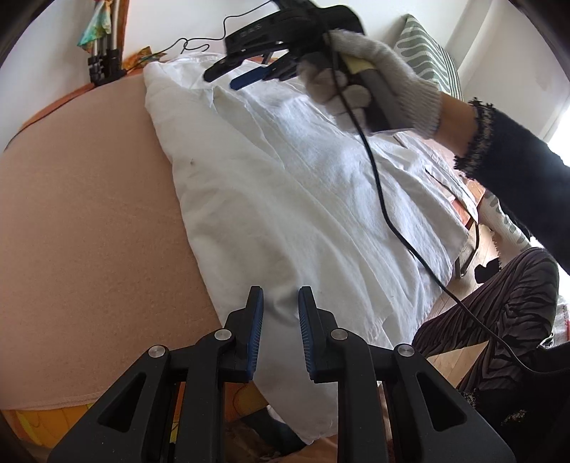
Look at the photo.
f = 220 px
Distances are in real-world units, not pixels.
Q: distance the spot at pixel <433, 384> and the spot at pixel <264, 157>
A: ~17.8 centimeters
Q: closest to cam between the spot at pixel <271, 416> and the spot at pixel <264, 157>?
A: The spot at pixel <271, 416>
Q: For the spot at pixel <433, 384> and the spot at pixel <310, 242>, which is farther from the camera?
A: The spot at pixel <310, 242>
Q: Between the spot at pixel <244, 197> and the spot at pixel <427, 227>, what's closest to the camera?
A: The spot at pixel <244, 197>
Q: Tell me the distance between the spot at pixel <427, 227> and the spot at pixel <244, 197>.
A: ~19.6 centimeters
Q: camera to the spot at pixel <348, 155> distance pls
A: ~22.4 centimeters
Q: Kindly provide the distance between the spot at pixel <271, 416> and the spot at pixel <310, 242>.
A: ~11.2 centimeters
